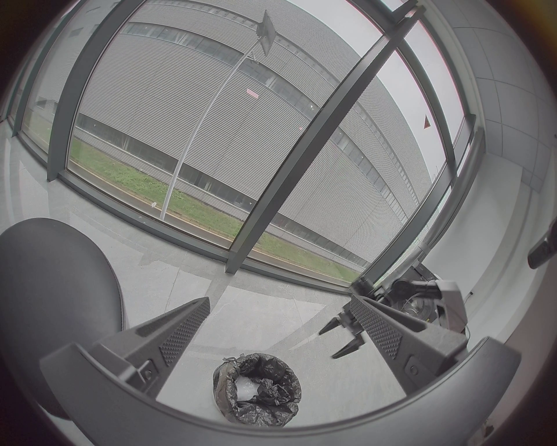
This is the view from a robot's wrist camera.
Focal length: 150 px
### Which one is closer to the lens, the spot at pixel (232, 338) or the spot at pixel (321, 343), in this image?
The spot at pixel (232, 338) is the nearer one.

### Camera-to-spot at pixel (257, 184) range? No need to be exact.
I'd say 32 inches.

### Estimate the camera's range to the spot at pixel (345, 142). No need to be exact.
About 31 inches from the camera.

### I'd like the distance from the camera to the spot at pixel (354, 143). No need to be exact.
Approximately 31 inches.

### Between the spot at pixel (385, 198) and the spot at pixel (148, 228), which is nearer the lens?
The spot at pixel (148, 228), by the look of it.

